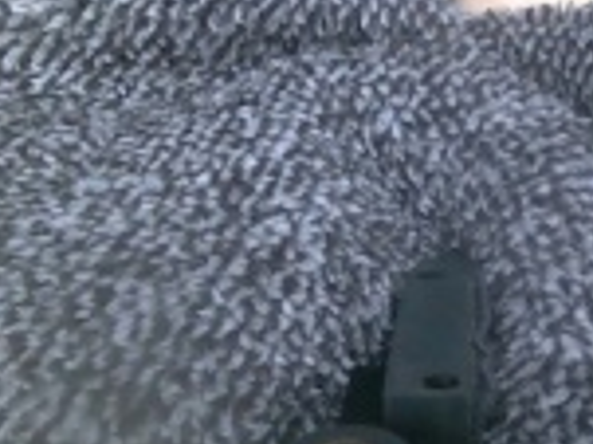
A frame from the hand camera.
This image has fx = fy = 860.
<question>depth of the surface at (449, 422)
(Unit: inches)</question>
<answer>2.6 in</answer>
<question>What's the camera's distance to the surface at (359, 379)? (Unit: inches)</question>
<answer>3.1 in</answer>
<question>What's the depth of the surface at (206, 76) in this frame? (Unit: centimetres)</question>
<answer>10.3 cm</answer>
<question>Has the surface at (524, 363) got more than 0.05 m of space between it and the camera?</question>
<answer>Yep</answer>
